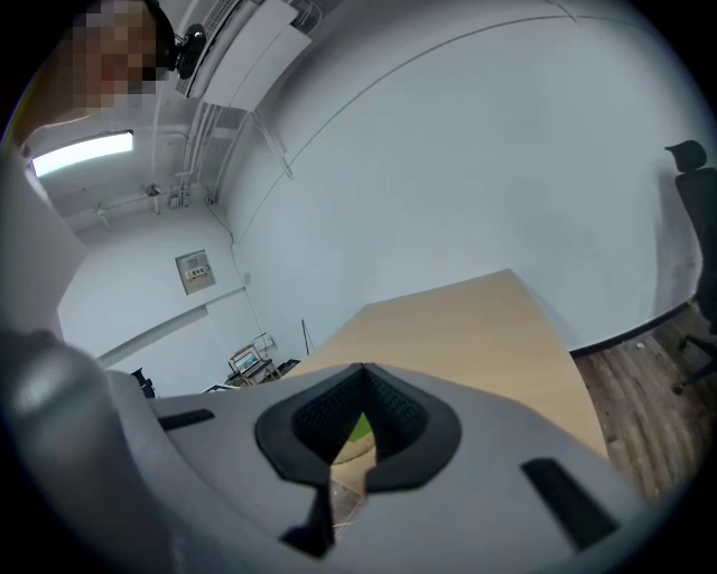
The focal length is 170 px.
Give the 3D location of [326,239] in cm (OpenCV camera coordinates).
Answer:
(-26.6, -34.9, 127.0)

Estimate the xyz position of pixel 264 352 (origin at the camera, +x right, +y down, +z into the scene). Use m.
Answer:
(-1.491, 1.057, 2.322)

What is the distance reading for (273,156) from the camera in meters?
1.252

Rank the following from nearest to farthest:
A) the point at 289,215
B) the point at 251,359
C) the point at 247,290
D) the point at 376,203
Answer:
1. the point at 376,203
2. the point at 289,215
3. the point at 251,359
4. the point at 247,290

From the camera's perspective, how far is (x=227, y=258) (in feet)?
7.040

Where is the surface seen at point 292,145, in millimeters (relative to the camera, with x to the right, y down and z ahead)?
(-566, -1158, 1118)

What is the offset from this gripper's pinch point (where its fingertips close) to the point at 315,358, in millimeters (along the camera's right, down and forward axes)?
(-211, 298, 648)

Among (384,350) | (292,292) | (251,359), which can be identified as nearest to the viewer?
(384,350)

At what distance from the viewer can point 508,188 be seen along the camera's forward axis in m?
0.601

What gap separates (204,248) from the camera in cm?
190.4

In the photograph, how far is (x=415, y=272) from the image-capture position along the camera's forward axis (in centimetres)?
101.1

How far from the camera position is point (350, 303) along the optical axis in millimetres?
1373

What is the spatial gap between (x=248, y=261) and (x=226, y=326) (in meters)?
0.983

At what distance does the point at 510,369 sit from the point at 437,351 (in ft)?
0.705

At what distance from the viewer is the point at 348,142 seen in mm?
912

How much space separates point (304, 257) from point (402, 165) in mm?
1069

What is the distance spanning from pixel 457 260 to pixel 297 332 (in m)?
1.877

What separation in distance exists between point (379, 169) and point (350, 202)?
0.927 ft

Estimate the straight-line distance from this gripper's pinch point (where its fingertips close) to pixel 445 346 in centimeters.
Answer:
47.2

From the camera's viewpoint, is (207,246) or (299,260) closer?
(299,260)

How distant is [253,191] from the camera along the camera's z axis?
1.556m

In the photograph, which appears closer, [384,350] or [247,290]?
[384,350]

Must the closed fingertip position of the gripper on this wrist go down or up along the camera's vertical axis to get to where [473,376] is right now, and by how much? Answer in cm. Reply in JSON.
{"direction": "down", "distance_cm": 16.1}

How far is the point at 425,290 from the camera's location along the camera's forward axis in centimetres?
100.7

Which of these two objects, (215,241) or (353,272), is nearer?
(353,272)

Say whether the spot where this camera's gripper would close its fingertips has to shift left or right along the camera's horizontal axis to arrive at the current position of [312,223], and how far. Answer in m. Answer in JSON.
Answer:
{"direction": "left", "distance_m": 0.386}

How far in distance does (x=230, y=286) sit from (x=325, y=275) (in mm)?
1775
